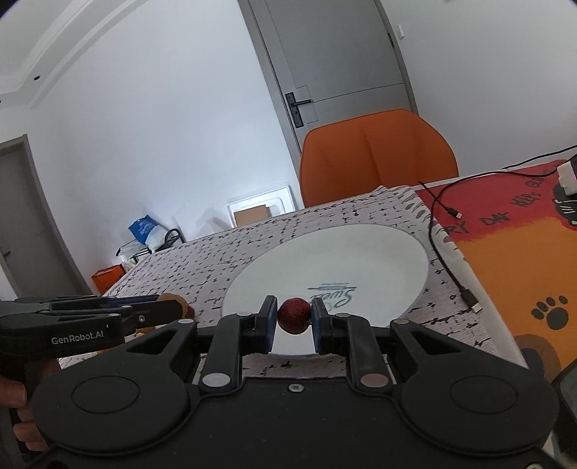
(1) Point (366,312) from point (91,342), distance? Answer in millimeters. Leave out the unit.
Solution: 217
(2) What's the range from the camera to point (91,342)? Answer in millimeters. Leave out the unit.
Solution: 110
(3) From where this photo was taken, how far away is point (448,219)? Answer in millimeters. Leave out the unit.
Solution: 349
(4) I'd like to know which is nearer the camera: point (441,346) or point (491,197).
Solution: point (441,346)
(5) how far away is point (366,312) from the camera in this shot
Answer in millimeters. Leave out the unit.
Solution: 232
